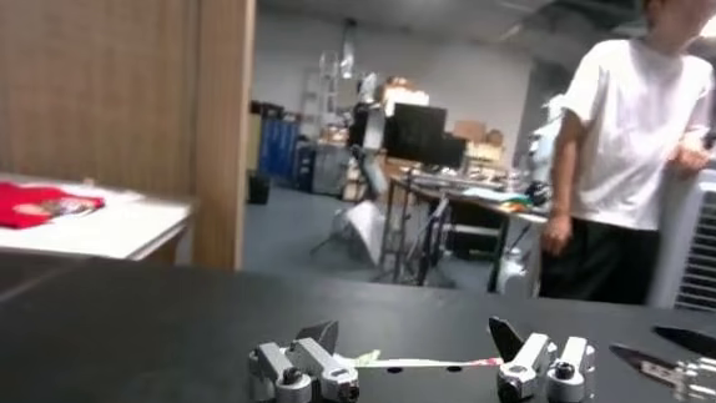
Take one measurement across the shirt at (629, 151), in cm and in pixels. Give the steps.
Real size ≈ 53.1 cm
Edges: (615, 225), (649, 48)
Size in the image = √((649 - 615)² + (225 - 48)²) = 180 px
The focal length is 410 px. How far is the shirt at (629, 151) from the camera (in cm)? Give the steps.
Depth = focal length × real size / size in the image = 410 × 53.1 / 180 = 121.0 cm
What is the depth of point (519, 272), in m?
2.996
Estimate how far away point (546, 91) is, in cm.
749.2
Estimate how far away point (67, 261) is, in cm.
57.5
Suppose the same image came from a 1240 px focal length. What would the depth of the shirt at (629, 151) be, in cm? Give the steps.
Depth = focal length × real size / size in the image = 1240 × 53.1 / 180 = 365.8 cm
